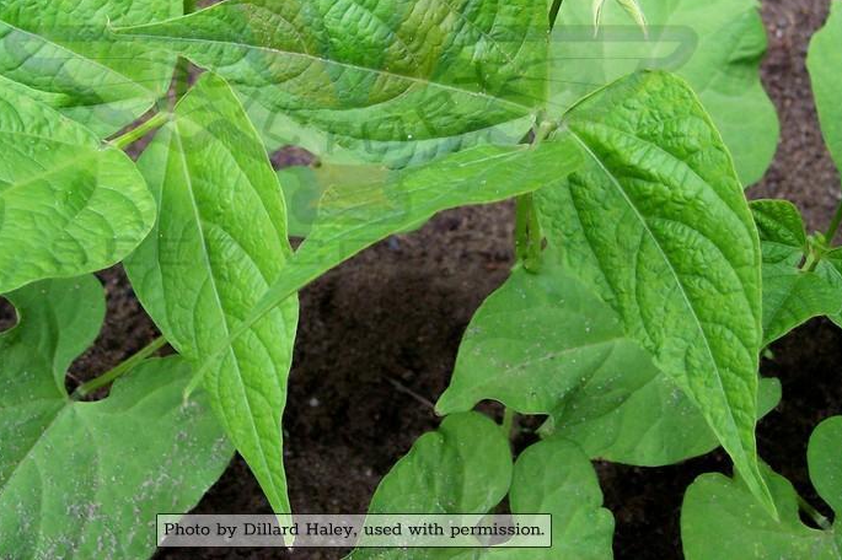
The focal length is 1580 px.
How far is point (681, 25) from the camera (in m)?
0.489
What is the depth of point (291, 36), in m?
0.344
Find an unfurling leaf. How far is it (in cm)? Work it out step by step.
Location: (220, 267)
Opposite edges: (191, 90), (279, 513)
Apparent size = sqrt((279 - 191)^2 + (513 - 90)^2) = 432 px
Physical size: about 10.2 cm
Distance from the camera = focal length * physical size / apparent size = 1580 * 10.2 / 432 = 37.3 cm
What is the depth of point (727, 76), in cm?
48.7
